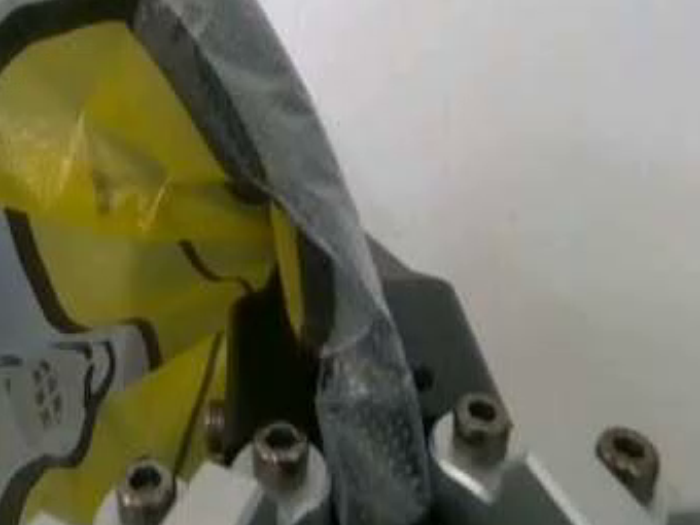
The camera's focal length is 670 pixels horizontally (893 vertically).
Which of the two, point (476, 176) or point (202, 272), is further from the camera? point (476, 176)
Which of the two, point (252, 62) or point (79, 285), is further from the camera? point (79, 285)
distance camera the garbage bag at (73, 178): 0.127 m
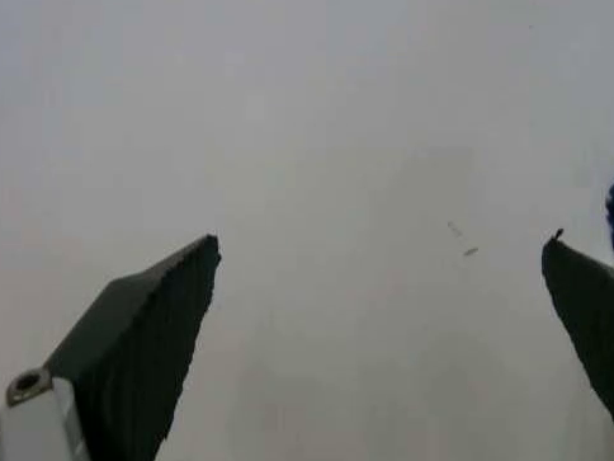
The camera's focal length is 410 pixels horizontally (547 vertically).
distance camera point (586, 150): 0.317 m
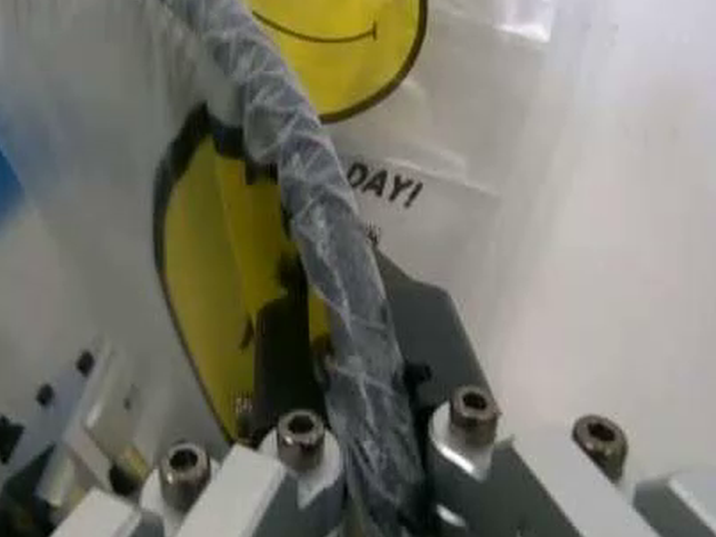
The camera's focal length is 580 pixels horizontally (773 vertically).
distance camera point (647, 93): 0.397 m
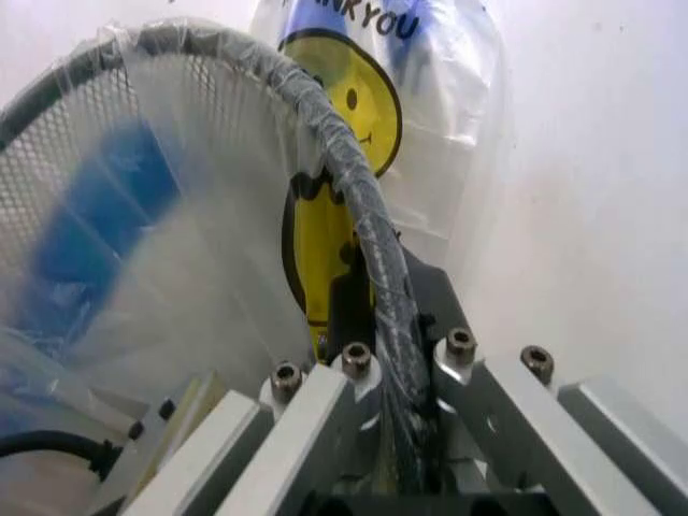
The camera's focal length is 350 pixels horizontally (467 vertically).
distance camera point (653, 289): 0.356 m
